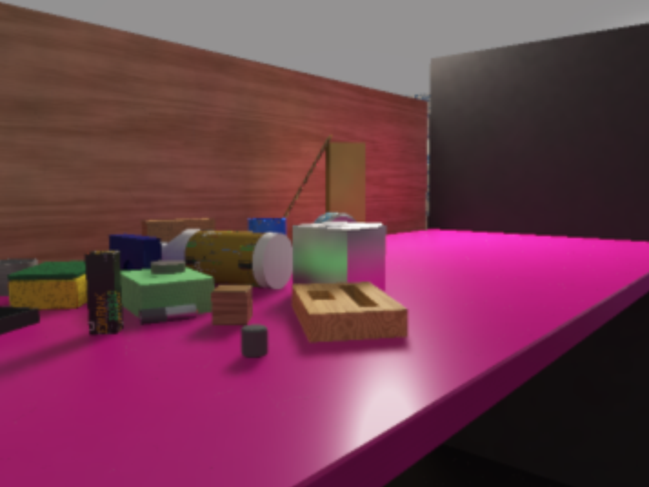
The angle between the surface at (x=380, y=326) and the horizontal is 90 degrees.
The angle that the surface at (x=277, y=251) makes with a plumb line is 1 degree.
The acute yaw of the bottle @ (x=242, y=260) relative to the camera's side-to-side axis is 28 degrees.
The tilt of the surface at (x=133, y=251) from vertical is 1 degree.
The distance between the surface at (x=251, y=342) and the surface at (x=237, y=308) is 4 inches.
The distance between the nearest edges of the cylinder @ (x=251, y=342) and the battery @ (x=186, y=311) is 5 inches.
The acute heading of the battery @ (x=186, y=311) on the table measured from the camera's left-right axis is 28 degrees.
